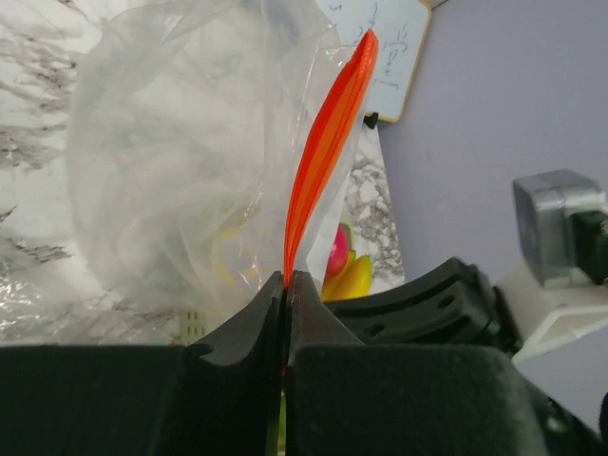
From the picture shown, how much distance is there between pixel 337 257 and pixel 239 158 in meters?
0.192

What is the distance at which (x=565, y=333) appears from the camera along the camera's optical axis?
13.9cm

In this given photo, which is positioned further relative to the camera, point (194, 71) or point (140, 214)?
point (194, 71)

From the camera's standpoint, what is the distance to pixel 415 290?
178 mm

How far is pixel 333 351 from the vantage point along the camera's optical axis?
0.033m

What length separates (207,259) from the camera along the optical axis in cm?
41.7

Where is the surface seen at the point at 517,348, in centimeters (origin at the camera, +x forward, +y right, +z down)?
(14.3, 8.1, 4.4)

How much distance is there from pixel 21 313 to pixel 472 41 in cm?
74.4

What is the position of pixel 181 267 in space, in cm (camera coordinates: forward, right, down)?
(40.4, -13.7, 3.7)

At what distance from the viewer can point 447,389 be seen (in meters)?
0.031

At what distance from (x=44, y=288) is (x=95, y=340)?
0.064 metres

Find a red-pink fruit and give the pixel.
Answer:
[337, 250]

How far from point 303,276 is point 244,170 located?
37.6 centimetres

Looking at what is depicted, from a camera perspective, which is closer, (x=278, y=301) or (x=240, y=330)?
(x=240, y=330)

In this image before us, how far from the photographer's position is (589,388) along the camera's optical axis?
0.550m

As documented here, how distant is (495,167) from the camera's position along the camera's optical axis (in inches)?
25.09

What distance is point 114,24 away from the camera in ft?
1.297
